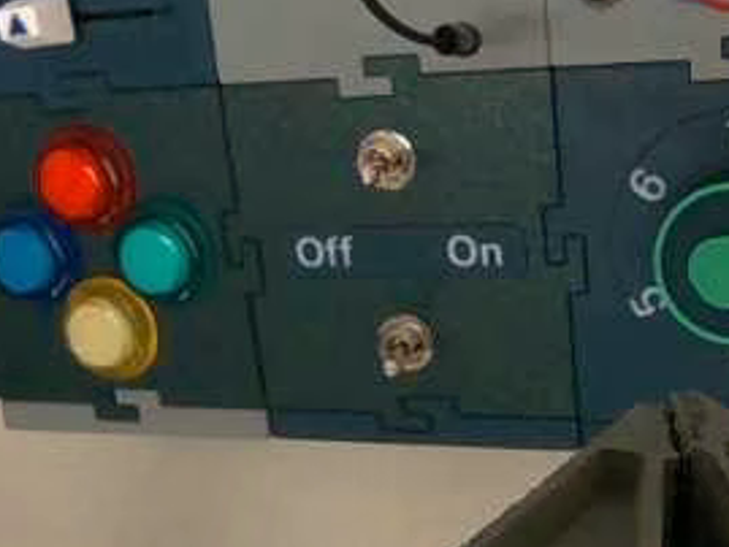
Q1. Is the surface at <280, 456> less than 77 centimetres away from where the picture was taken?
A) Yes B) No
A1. A) Yes

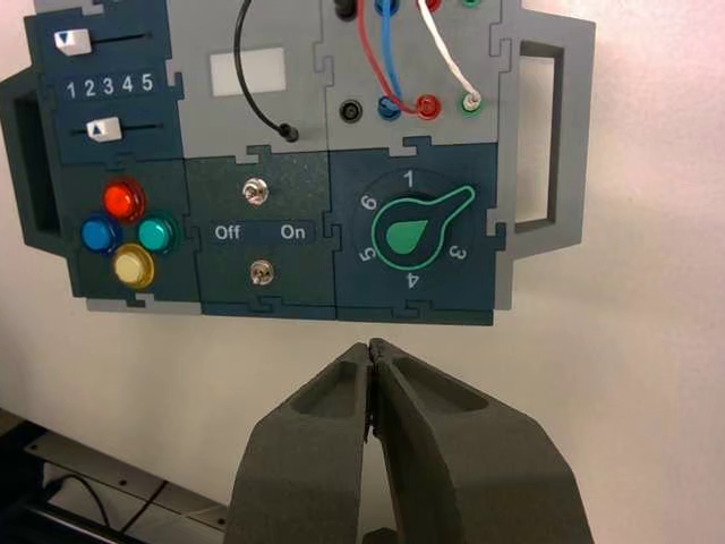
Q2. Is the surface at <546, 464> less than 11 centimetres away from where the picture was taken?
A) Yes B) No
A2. A) Yes

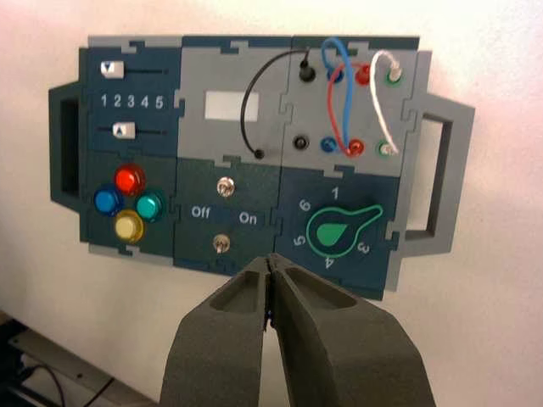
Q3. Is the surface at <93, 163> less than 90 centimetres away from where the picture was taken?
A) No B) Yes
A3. B) Yes

